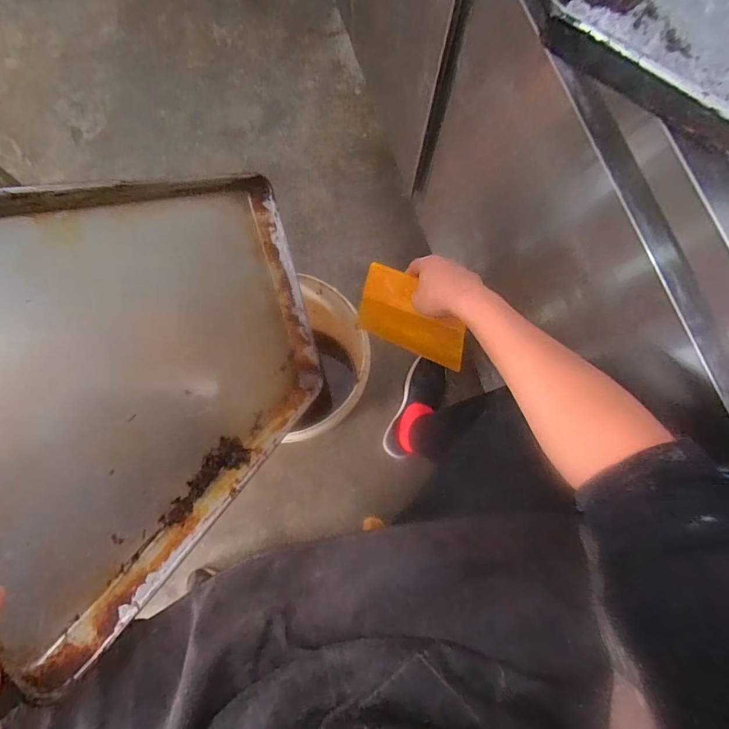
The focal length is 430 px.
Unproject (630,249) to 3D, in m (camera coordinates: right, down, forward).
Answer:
(0.278, -0.120, 0.445)

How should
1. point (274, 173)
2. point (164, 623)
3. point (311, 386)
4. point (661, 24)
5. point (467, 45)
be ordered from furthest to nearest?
1. point (274, 173)
2. point (311, 386)
3. point (467, 45)
4. point (164, 623)
5. point (661, 24)

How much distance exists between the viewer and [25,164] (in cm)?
122.7

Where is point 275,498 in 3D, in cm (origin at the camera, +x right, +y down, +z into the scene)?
(-22.1, 33.5, 106.4)

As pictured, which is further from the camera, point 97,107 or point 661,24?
point 97,107

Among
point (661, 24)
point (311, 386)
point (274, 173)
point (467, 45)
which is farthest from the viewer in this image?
point (274, 173)

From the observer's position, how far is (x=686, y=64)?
36.6cm

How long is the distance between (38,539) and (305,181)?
1.097 metres

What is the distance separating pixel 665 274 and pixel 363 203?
2.977 feet

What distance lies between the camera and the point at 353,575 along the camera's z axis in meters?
0.468

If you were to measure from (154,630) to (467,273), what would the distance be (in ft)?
1.719

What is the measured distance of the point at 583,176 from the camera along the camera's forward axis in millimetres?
482

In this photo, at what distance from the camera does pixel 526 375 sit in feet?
1.452

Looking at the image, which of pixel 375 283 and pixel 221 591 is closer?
pixel 221 591

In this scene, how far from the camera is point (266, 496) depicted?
3.485 feet

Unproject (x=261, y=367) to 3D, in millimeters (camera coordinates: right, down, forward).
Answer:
(-183, 6, 754)

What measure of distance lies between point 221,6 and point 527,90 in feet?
4.108

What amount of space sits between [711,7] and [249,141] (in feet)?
3.939

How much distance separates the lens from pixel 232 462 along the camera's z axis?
620 millimetres

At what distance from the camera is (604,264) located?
49.1cm

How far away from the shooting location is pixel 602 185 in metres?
0.455

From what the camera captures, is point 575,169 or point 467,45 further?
point 467,45

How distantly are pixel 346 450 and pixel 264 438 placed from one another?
0.430 m
